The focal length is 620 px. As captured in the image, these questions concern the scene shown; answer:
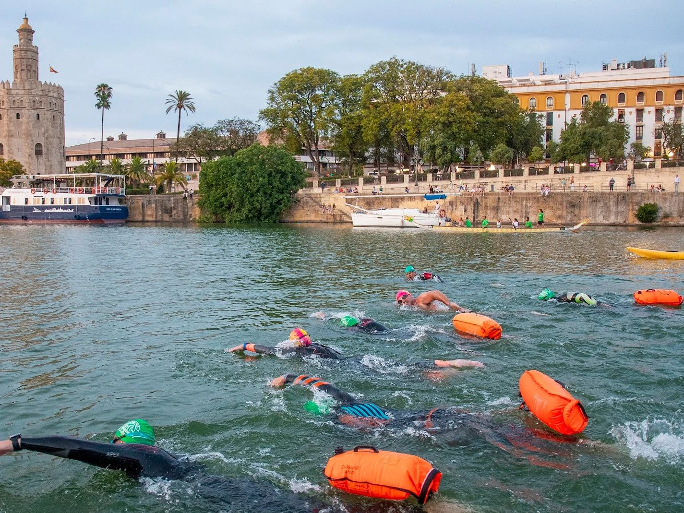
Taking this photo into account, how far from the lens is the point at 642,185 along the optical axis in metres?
50.6

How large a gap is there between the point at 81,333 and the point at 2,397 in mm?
4308

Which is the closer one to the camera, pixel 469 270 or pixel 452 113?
pixel 469 270

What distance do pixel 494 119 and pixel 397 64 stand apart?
439 inches

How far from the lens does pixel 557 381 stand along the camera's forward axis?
29.6 feet

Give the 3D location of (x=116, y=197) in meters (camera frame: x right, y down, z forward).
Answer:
(-24.95, -6.55, 67.73)

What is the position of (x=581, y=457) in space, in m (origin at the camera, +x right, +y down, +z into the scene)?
(2.94, 2.48, 7.90)

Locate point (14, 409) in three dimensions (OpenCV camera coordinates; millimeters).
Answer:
(-5002, 2339, 9231)

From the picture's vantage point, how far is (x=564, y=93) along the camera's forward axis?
78.4 meters

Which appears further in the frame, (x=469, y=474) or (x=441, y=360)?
(x=441, y=360)

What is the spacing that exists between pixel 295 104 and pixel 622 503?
207ft

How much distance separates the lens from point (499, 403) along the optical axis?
946 cm

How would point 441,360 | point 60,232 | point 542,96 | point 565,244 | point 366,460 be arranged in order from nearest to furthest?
point 366,460, point 441,360, point 565,244, point 60,232, point 542,96

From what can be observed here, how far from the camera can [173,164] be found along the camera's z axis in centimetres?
7435

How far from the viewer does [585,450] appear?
26.5 feet

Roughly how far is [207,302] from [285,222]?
1683 inches

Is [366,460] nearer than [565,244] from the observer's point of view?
Yes

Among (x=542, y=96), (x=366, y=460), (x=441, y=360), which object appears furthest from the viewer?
(x=542, y=96)

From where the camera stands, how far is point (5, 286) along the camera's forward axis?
20.7 metres

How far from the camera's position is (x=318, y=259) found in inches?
1130

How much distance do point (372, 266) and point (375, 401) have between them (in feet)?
53.6

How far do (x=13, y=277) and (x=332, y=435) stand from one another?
63.2 ft

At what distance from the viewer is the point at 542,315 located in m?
15.5
